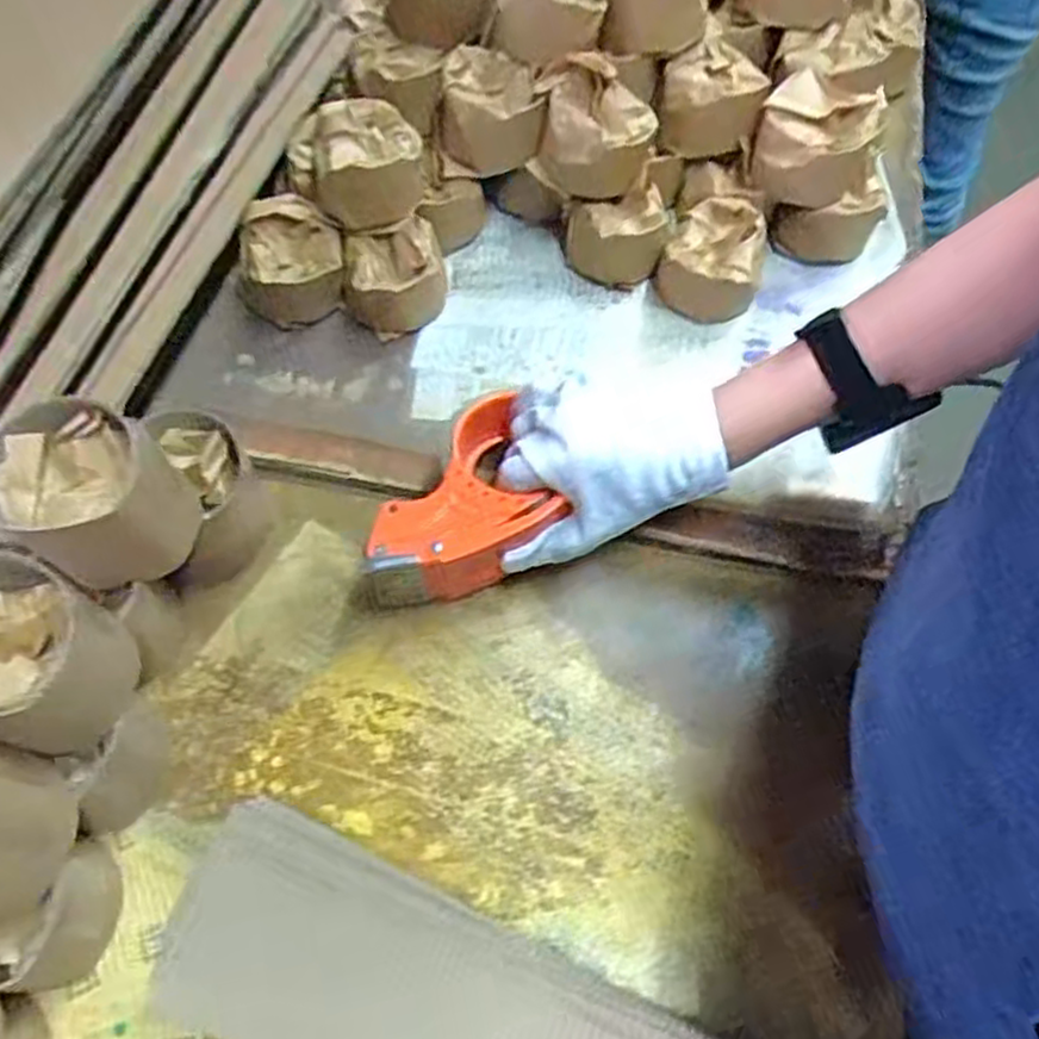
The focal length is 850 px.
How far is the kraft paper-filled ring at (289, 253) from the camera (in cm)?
61.3
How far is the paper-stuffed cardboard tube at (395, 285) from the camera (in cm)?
60.8
